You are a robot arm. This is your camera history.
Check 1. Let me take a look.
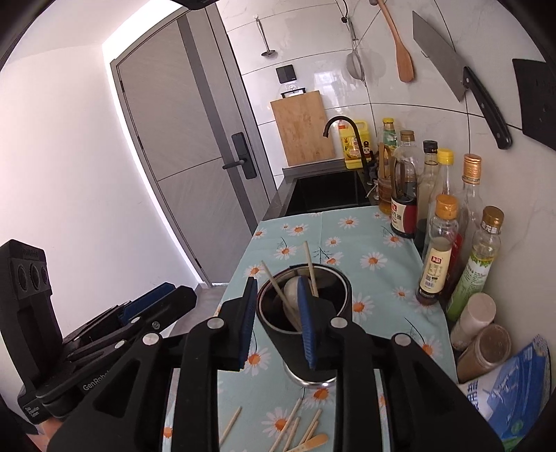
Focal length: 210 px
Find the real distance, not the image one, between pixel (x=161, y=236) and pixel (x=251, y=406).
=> 1.570 m
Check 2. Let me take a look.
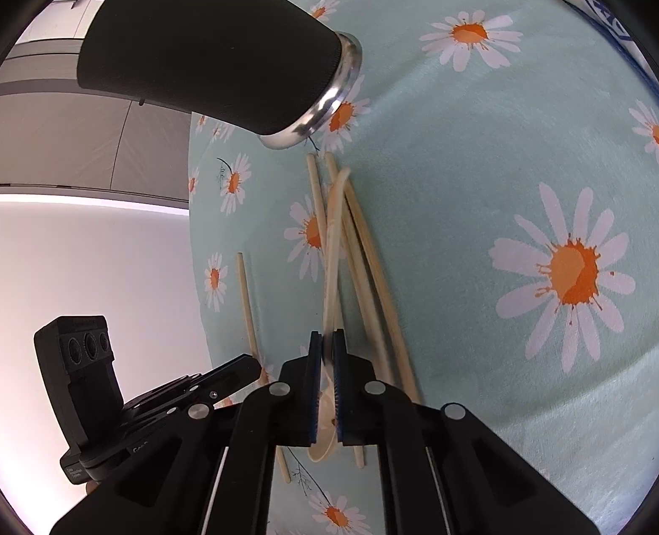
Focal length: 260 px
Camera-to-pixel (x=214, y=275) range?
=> 0.249 m
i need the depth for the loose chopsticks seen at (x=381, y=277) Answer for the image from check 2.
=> 0.119 m
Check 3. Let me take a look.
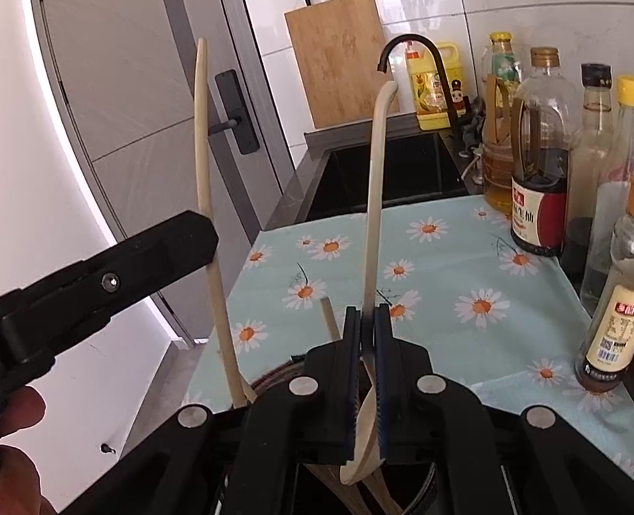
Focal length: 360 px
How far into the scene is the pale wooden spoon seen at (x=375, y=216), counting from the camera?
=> 0.121 m
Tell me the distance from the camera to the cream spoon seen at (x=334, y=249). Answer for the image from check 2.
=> 0.127 m
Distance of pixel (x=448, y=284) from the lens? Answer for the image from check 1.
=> 0.275 m
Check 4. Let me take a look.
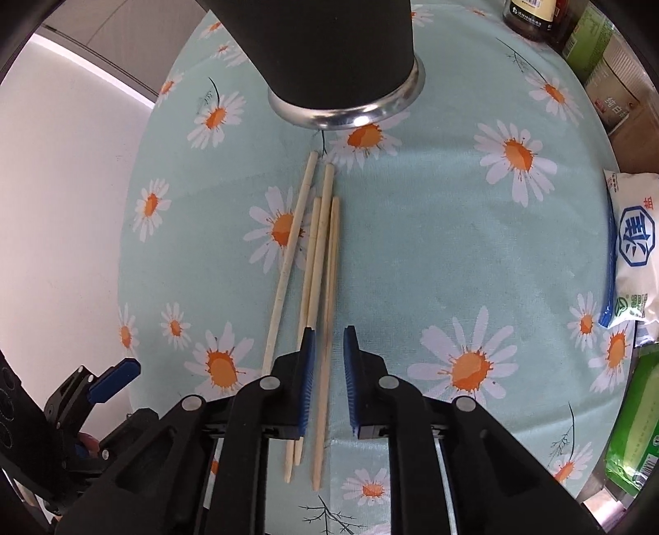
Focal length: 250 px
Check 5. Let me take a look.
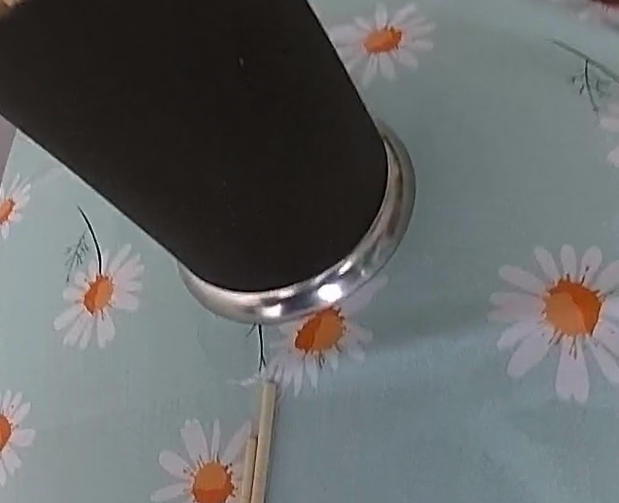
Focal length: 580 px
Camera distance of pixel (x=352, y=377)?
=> 0.218 m
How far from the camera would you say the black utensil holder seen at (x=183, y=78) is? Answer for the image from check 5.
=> 0.154 m
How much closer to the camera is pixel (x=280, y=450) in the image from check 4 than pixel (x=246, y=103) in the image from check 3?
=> 0.886 m
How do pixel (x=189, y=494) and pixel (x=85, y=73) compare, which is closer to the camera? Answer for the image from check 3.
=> pixel (x=189, y=494)
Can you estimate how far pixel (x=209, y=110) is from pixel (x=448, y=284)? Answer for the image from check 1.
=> 1.297 m
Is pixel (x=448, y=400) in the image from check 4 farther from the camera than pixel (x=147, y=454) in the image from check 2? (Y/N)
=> Y
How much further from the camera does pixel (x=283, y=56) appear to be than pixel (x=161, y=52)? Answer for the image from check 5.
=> 0.028 m
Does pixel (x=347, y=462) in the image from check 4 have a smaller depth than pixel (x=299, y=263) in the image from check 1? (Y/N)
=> Y
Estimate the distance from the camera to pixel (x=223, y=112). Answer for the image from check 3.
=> 1.053 m
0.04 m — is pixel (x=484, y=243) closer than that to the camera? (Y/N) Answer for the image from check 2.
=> N
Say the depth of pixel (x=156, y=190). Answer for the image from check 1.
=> 1.422 m
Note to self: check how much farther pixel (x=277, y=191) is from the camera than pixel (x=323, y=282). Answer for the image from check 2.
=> 0.036 m
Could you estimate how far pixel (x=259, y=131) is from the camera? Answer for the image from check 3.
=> 1.079 m
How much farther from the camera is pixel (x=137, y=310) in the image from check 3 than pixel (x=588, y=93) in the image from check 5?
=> 1.352 m
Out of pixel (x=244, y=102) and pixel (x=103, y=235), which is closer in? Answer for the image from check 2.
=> pixel (x=244, y=102)
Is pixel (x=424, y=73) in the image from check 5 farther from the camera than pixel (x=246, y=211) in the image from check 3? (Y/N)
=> N
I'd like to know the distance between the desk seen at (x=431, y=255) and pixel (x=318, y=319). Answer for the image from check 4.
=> 0.071 m
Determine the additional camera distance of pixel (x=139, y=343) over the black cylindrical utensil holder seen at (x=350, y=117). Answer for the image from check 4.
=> 0.046 m
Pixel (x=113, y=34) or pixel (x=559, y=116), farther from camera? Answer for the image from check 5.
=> pixel (x=559, y=116)
